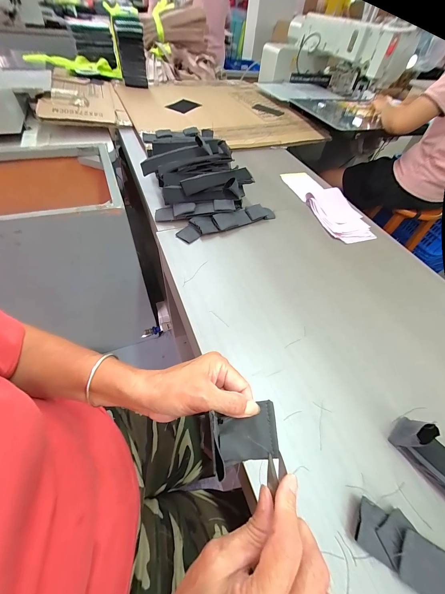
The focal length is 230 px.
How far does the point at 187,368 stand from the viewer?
0.719 ft

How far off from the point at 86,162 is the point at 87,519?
0.980 metres

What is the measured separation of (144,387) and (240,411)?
3.57 inches

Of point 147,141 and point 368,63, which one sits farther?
point 368,63

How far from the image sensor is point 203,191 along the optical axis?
22.33 inches

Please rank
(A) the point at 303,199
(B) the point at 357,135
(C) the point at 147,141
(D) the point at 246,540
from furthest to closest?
(B) the point at 357,135 → (C) the point at 147,141 → (A) the point at 303,199 → (D) the point at 246,540

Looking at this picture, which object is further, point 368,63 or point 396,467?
point 368,63

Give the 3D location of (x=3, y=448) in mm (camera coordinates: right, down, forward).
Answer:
(-154, 106, 161)

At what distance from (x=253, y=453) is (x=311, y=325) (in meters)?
0.281

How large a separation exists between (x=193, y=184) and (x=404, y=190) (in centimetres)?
96.8

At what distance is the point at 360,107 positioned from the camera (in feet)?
3.658

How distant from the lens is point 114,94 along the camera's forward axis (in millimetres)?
1139

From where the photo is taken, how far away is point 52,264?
66.3 centimetres

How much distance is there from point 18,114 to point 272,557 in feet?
4.484

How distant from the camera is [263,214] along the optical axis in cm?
60.5

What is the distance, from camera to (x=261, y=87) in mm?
1275

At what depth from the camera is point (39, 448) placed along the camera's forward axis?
0.193 m

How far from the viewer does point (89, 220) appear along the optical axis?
59.3cm

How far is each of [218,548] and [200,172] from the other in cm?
65.1

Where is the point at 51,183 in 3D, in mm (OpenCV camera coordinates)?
(-635, -420, 850)

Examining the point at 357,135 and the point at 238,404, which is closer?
the point at 238,404

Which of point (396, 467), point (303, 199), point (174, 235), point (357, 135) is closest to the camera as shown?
point (396, 467)

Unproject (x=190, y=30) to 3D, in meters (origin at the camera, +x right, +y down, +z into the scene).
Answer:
(-0.174, -1.458, 1.255)
